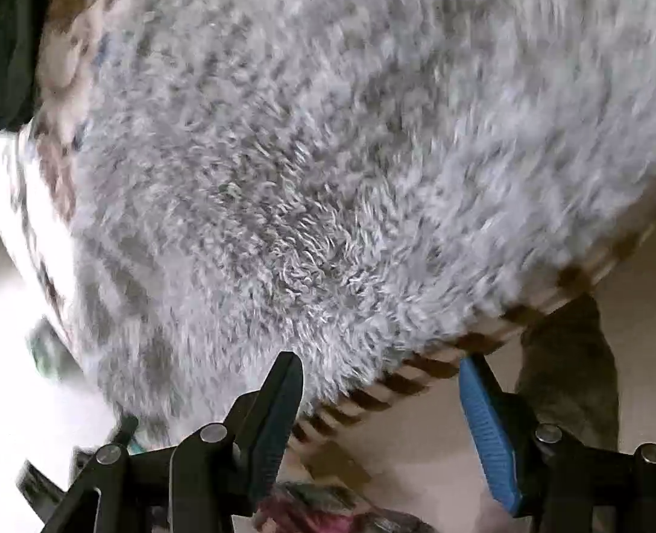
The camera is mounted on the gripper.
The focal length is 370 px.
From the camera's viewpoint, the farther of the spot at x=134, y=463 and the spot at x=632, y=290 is the spot at x=632, y=290.
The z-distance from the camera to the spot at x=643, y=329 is 49.8 cm.
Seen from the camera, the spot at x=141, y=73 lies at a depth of 19.1 cm.
